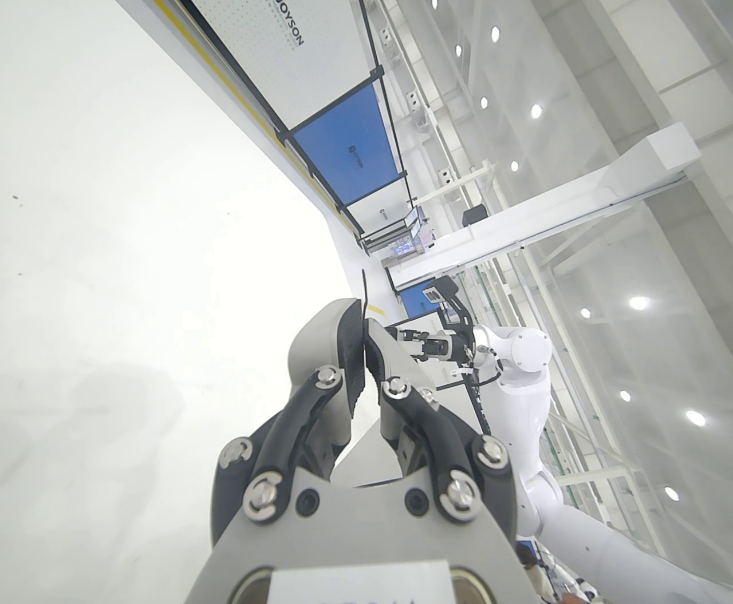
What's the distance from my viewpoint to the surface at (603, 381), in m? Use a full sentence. The surface at (603, 381) lies at roughly 3.89 meters from the camera.
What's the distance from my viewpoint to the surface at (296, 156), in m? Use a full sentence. The surface at (296, 156) lies at roughly 2.08 meters from the camera.
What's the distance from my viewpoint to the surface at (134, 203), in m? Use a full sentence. The surface at (134, 203) lies at roughly 0.21 meters from the camera.
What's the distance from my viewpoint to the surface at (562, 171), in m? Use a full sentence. The surface at (562, 171) lies at roughly 3.38 meters from the camera.
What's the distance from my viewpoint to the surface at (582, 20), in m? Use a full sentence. The surface at (582, 20) lies at roughly 2.80 meters from the camera.
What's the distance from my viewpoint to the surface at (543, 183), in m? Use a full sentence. The surface at (543, 183) lies at roughly 3.68 meters from the camera.
